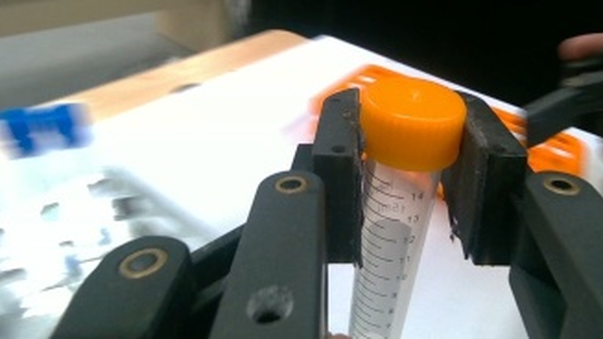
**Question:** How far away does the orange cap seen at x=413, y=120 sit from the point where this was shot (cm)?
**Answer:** Somewhere near 8.9 centimetres.

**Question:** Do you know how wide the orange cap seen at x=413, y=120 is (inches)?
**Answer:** My estimate is 0.9 inches.

